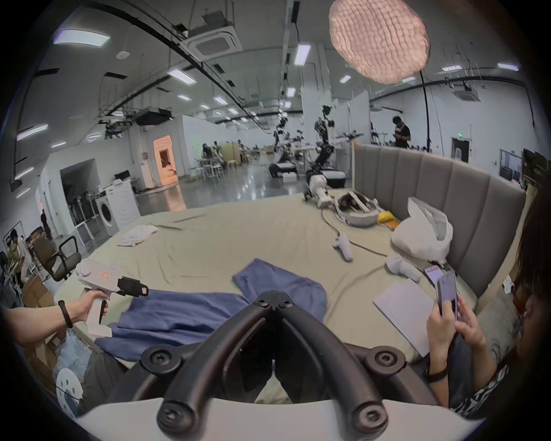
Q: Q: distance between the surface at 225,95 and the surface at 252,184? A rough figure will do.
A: 5.92 meters
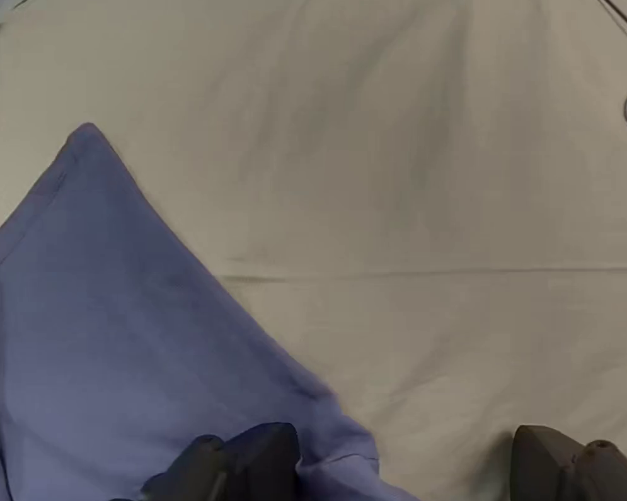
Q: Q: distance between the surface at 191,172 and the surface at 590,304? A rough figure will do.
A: 0.16 meters
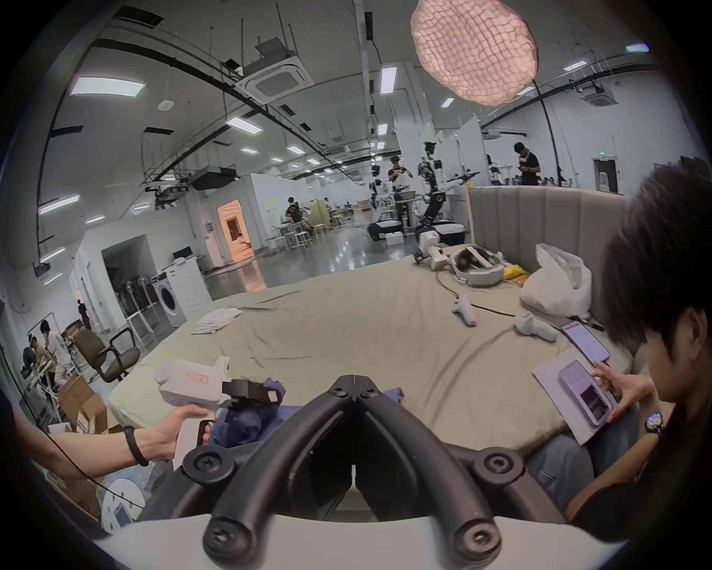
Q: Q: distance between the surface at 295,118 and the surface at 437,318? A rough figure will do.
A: 9.09 meters
